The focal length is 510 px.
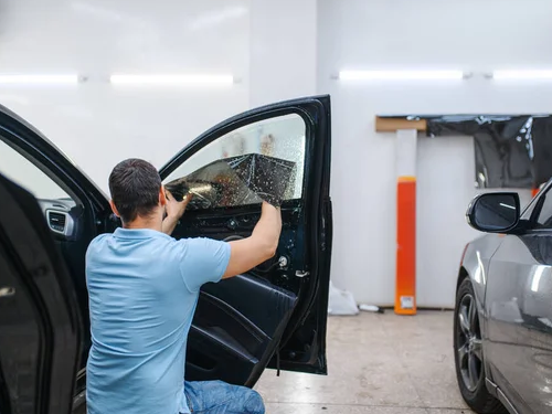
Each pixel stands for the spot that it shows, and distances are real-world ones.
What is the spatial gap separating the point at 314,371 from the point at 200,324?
588 mm

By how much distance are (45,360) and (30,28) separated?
6.47 metres

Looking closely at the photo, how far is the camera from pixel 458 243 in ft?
20.1

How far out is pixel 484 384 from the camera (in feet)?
9.13

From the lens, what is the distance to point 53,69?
6.51m

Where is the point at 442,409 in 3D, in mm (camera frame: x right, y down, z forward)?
(1022, 1242, 3131)

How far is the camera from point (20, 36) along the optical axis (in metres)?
6.52

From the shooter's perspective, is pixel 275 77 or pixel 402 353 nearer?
pixel 402 353

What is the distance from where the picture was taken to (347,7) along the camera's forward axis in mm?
6147

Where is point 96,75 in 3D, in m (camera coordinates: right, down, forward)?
(-2.23, -1.64, 6.46)

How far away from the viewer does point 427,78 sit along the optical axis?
610 centimetres

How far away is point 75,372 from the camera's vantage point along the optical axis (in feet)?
3.95

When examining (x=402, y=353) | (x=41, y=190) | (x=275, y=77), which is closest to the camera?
(x=41, y=190)

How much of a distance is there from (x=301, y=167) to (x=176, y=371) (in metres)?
1.02

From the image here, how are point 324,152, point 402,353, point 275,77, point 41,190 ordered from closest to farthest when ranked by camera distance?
point 324,152 → point 41,190 → point 402,353 → point 275,77

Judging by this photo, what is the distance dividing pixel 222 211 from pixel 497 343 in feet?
4.65

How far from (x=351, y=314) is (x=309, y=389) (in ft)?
7.86

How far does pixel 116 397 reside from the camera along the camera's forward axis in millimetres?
1551

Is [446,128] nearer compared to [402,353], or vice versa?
[402,353]

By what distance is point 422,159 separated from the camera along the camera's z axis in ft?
20.2

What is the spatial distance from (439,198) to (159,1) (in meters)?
4.19

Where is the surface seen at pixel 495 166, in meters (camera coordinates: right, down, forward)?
(2.56, -0.48, 5.91)

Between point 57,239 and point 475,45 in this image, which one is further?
point 475,45
